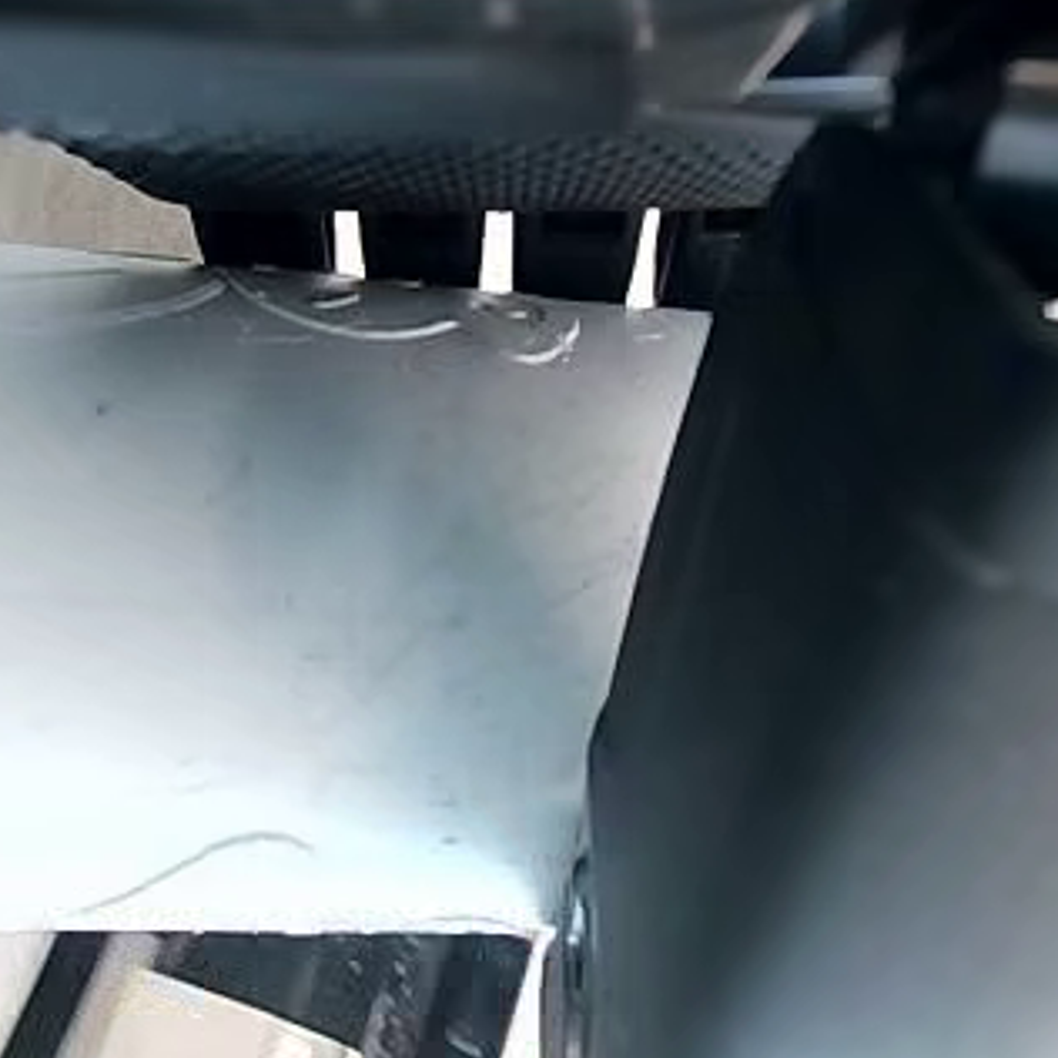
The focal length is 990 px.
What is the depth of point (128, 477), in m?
0.086
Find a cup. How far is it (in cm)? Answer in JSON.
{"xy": [152, 597], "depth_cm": 8.3}
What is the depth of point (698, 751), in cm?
6.0
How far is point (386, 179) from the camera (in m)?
0.083
